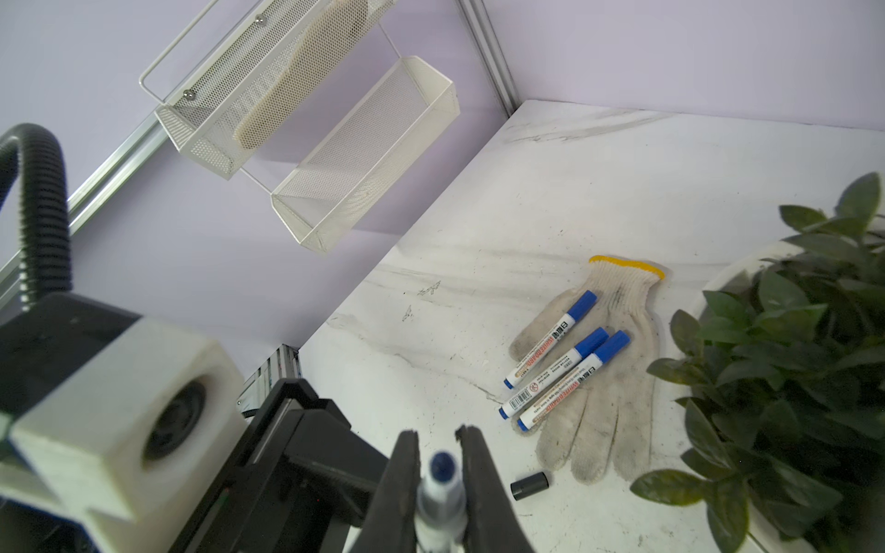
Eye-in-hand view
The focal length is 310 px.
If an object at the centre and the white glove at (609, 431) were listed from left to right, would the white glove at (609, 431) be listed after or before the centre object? After
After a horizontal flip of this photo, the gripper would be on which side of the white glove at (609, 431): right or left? Right
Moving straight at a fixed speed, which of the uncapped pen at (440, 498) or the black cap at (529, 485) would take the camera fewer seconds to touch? The uncapped pen
